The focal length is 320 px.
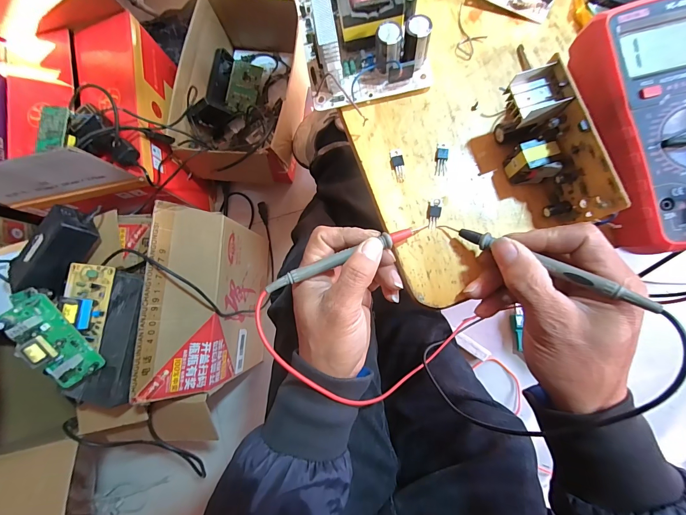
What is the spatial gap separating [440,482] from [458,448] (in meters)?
0.045

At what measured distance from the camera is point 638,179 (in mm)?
232

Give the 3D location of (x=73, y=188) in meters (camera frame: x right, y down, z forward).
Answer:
(-0.510, -0.131, 0.609)

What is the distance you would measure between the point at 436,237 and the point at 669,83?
19.0 cm

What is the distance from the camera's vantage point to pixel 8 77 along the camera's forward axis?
2.243 ft

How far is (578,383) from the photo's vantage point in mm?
209

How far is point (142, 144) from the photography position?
2.089 ft

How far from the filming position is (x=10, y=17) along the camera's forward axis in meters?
0.645

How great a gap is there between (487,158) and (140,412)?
626mm

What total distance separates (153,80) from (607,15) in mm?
814

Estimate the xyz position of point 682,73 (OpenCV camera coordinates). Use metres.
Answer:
(0.239, -0.130, 0.227)

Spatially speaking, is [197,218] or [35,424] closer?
[197,218]

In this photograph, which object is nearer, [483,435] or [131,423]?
[483,435]

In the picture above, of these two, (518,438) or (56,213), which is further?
(56,213)

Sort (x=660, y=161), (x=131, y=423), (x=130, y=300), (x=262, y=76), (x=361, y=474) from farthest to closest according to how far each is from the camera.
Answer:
(x=262, y=76) > (x=131, y=423) > (x=130, y=300) > (x=361, y=474) > (x=660, y=161)

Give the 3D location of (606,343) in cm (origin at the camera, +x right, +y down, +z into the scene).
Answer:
(16.2, 5.3, 19.9)

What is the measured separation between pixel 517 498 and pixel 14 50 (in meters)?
1.187

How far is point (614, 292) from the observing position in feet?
0.643

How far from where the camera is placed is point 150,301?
0.490 meters

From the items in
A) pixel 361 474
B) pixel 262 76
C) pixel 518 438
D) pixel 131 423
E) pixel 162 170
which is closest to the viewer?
pixel 361 474

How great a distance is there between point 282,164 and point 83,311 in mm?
489

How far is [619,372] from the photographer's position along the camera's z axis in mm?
205

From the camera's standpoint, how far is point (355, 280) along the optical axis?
242 mm
